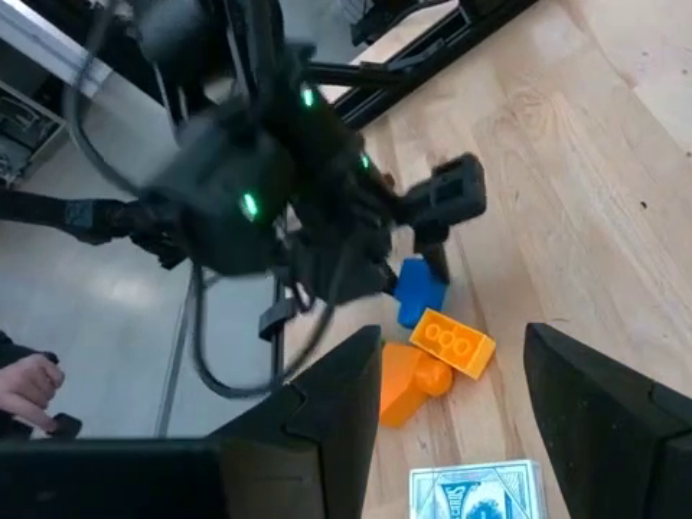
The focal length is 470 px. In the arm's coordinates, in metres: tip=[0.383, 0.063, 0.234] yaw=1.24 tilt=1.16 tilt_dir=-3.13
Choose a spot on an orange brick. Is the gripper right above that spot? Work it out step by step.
Orange brick: at (450, 339)
Where the gripper would land: (680, 506)
Gap right in the picture ≈ -0.115 m
Gap up in the picture ≈ 0.126 m
Picture right, in the arm's axes = (cos(yaw), sin(yaw)) = (cos(1.24), sin(1.24)) = (0.325, 0.946)
Picture up, in the arm's axes = (-sin(yaw), cos(yaw)) = (-0.946, 0.325)
Move = gap right × picture right + gap up × picture up = -0.115 × (0.325, 0.946) + 0.126 × (-0.946, 0.325) = (-0.157, -0.068) m
Goal = tip + move = (0.383, 0.063) + (-0.157, -0.068) = (0.226, -0.005) m
Length of the move = √((-0.157)² + (-0.068)²) = 0.171 m
Lined up (within 0.02 m)? 0.171 ≥ 0.02, so no
